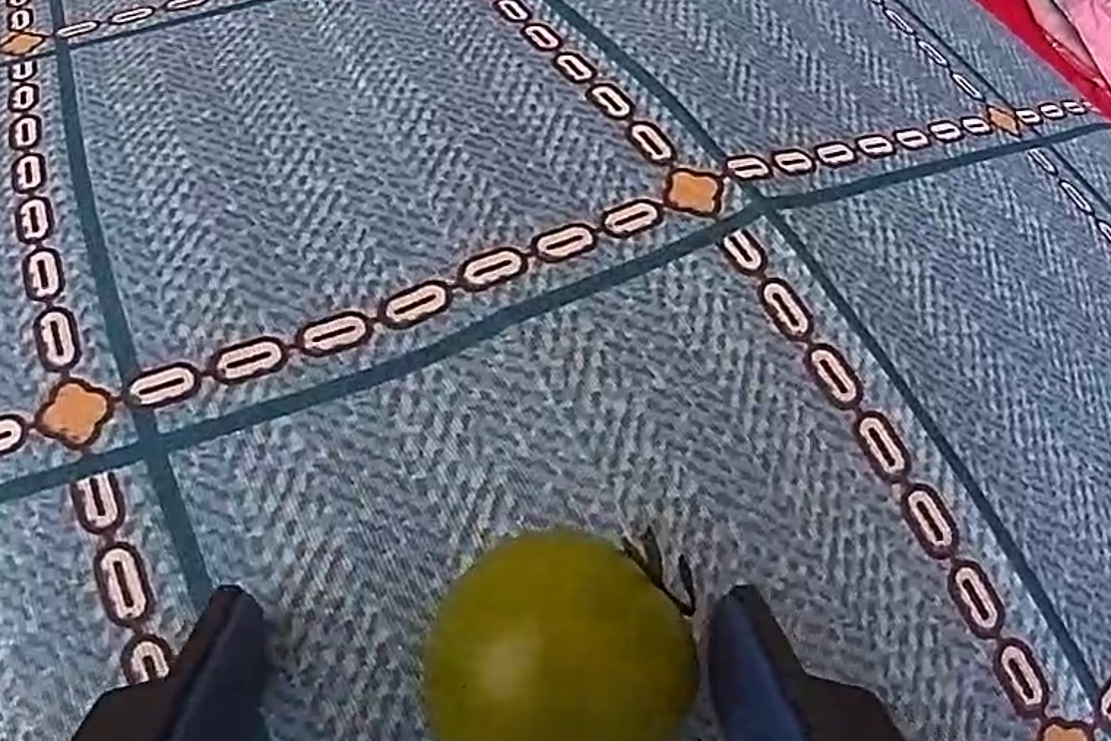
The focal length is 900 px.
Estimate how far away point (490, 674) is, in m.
0.101
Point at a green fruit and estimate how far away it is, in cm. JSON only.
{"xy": [560, 665], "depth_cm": 10.0}
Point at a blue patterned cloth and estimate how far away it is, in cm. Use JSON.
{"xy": [345, 124], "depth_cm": 19.1}
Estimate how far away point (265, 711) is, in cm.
11.8
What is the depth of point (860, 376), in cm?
15.9
